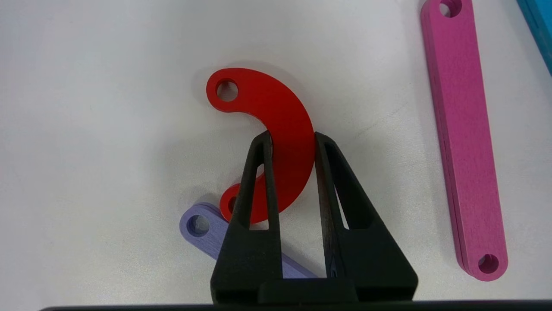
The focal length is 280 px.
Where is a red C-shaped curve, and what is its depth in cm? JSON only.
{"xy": [267, 100], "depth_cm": 11.5}
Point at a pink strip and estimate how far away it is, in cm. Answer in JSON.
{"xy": [449, 31], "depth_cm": 11.4}
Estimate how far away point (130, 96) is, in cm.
12.8
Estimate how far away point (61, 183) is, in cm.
13.2
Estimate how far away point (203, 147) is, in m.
0.13
